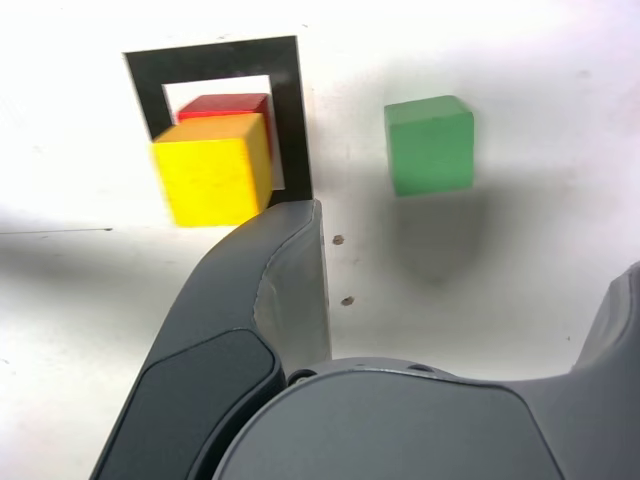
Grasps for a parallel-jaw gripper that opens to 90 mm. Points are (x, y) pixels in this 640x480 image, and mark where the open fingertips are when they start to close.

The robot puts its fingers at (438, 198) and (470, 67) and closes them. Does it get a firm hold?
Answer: Yes

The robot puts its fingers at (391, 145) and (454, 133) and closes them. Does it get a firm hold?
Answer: No

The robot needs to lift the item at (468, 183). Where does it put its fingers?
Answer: [[367, 148], [479, 131]]

